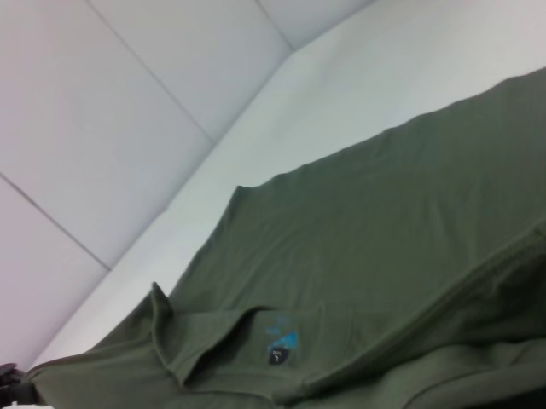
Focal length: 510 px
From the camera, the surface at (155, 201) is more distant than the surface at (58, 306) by 0.149 m.
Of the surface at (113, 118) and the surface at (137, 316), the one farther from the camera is the surface at (113, 118).
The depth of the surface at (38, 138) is 0.957 m.
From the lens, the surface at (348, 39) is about 1.078 m away.
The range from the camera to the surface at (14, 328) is 0.892 m.
